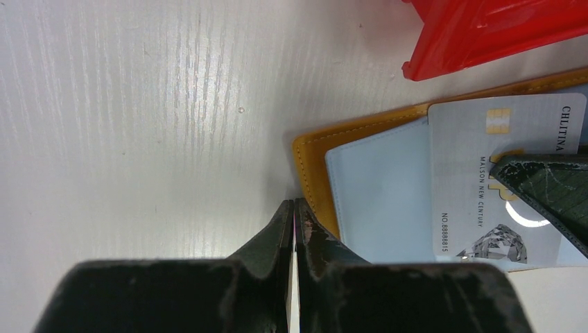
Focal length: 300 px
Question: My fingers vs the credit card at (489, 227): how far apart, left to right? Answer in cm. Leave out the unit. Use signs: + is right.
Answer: 9.2

